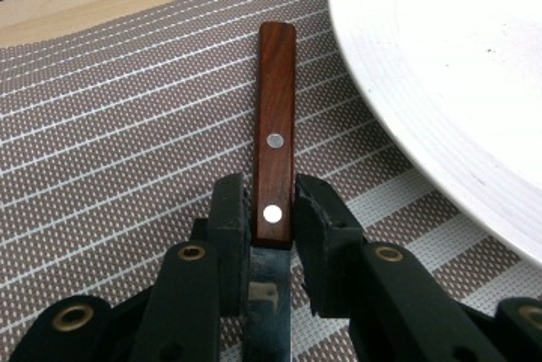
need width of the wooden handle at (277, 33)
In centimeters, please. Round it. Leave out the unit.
1
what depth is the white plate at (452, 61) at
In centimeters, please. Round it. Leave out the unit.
14
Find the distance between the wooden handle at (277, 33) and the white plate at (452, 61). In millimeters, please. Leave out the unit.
76
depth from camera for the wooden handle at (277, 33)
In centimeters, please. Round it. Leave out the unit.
13
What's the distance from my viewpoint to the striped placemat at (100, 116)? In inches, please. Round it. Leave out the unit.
5
